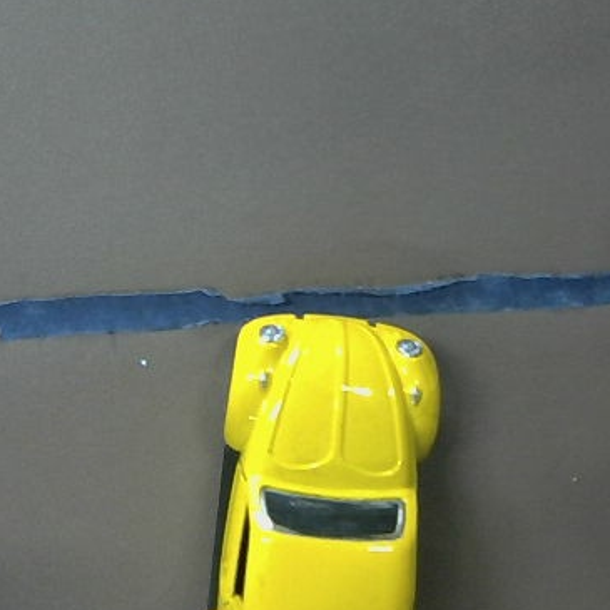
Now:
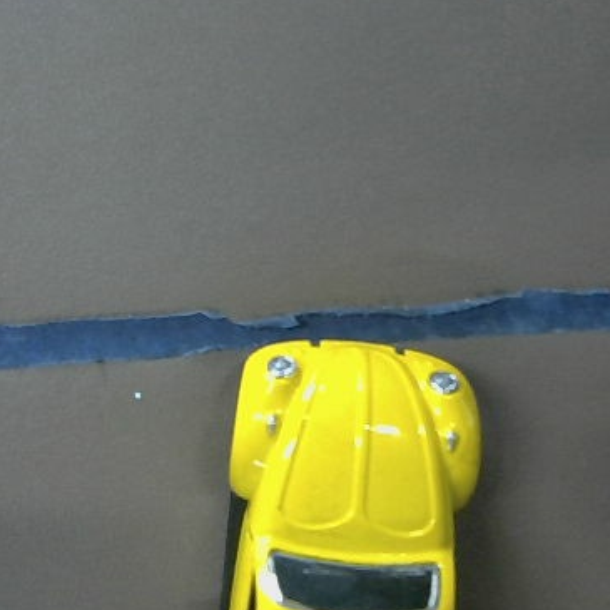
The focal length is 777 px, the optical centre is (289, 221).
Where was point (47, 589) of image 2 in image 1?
[60, 534]
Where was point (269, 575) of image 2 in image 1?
[261, 507]
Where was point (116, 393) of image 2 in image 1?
[124, 360]
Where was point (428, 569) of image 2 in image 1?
[395, 503]
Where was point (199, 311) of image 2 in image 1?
[199, 289]
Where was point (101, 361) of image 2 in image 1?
[112, 332]
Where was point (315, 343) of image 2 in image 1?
[299, 316]
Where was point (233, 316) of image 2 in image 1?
[228, 294]
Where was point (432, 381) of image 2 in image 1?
[399, 347]
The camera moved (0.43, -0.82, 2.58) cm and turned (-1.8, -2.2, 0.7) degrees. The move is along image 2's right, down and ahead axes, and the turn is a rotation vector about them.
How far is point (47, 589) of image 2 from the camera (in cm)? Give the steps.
Same point in image 1: (60, 534)
Lens distortion: small
With the camera's turn undone = (60, 534) rotated by (1.8, 2.2, -0.7) degrees = (98, 505)
Parallax in y = 505 - 589 = -84 px
Pixels from centre = 505 - 221 = 284 px
Depth = (focal length * move down - pixels from centre * move ahead) / parallax = (777 * (-0.82) - 284 * 2.58) / (-84) = (-637.14 - 732.72) / (-84) = -1369.86 / (-84) = 16.3 cm
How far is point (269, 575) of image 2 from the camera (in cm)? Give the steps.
Same point in image 1: (261, 507)
Lens distortion: small
With the camera's turn undone = (261, 507) rotated by (1.8, 2.2, -0.7) degrees = (294, 480)
Parallax in y = 480 - 575 = -95 px
Pixels from centre = 480 - 221 = 259 px
Depth = (focal length * move down - pixels from centre * move ahead) / parallax = (777 * (-0.82) - 259 * 2.58) / (-95) = (-637.14 - 668.22) / (-95) = -1305.36 / (-95) = 13.7 cm
